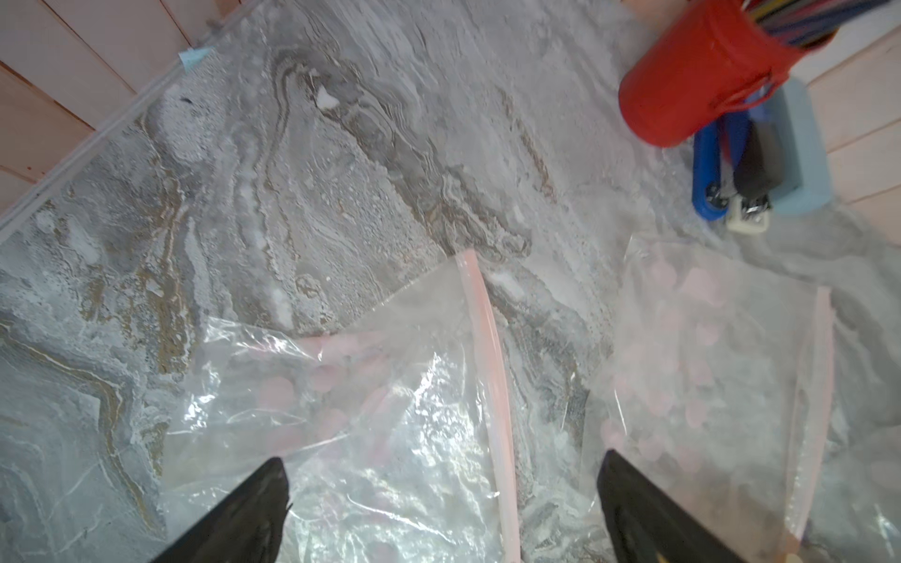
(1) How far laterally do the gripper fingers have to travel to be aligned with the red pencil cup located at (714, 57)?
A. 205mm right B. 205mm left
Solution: A
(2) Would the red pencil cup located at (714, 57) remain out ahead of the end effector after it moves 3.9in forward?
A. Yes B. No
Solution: A
